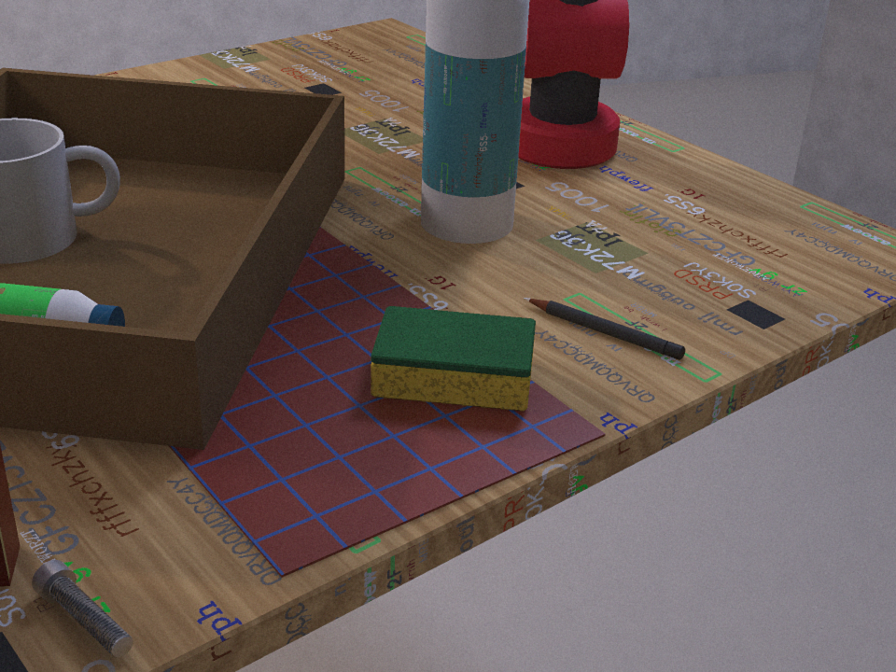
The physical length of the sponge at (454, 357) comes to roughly 0.10 meters.
